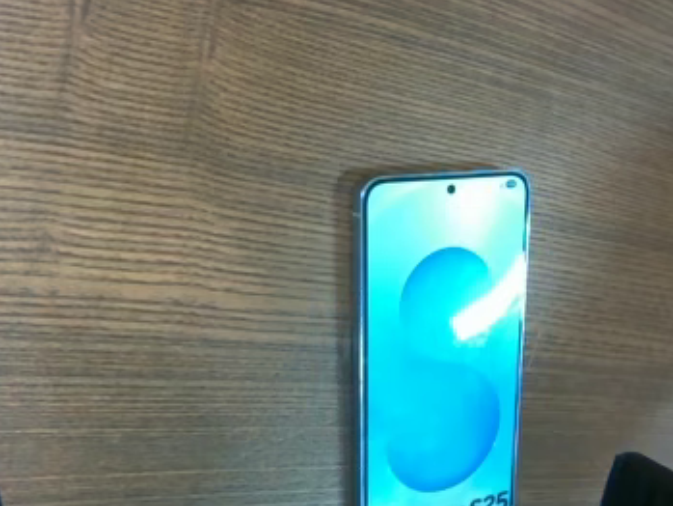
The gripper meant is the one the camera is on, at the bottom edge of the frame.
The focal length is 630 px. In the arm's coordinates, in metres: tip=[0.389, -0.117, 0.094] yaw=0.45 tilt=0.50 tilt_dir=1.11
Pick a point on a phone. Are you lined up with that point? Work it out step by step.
Phone: at (442, 246)
Spot straight below the gripper: (164, 322)
Gap right in the picture ≈ 0.095 m
Gap up in the picture ≈ 0.021 m
Picture right, in the arm's axes = (cos(yaw), sin(yaw)) = (cos(0.45), sin(0.45)) = (0.900, 0.435)
Picture up, in the arm's axes = (-sin(yaw), cos(yaw)) = (-0.435, 0.900)
Move = gap right × picture right + gap up × picture up = 0.095 × (0.900, 0.435) + 0.021 × (-0.435, 0.900) = (0.076, 0.060) m
New position = tip + move = (0.389, -0.117) + (0.076, 0.060) = (0.465, -0.057) m
Length of the move = √(0.076² + 0.060²) = 0.097 m
Lined up (within 0.02 m)? 0.097 ≥ 0.02, so no
